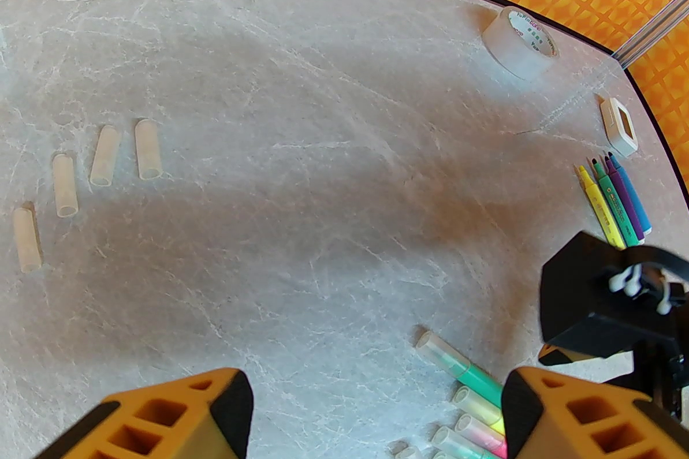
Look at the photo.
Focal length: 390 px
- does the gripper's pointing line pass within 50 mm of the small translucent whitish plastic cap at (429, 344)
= No.
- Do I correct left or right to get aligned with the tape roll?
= right
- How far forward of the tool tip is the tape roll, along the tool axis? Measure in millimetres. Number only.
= 352
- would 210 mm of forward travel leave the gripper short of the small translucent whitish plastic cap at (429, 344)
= No.
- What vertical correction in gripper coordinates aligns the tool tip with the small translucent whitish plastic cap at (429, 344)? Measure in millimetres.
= down by 106
